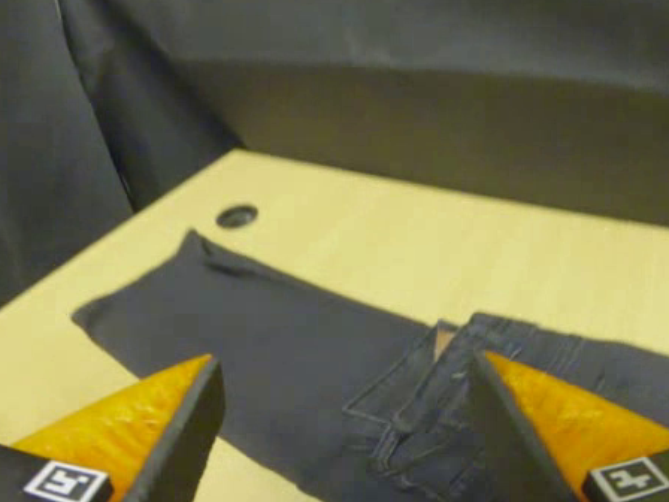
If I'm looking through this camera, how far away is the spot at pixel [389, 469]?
Depth: 287 millimetres.

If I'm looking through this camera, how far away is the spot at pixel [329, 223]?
Depth: 534 millimetres.

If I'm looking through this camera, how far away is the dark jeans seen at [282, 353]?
Depth: 394 millimetres.

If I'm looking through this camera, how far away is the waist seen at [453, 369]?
Depth: 335 millimetres.

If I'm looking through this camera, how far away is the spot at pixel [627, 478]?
Depth: 73 millimetres.

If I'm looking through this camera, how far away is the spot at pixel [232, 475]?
Depth: 308 millimetres.

